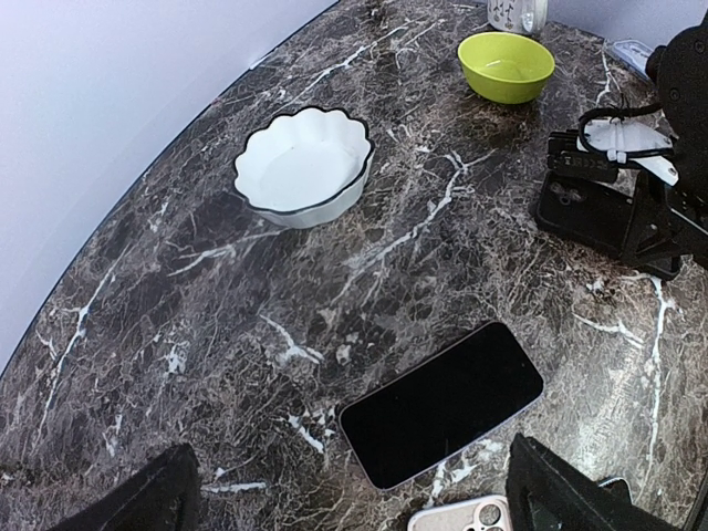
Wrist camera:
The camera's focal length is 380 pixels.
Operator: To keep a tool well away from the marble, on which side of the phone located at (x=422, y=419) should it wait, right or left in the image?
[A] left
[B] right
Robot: B
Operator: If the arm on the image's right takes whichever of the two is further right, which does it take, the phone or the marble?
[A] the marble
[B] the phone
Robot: B
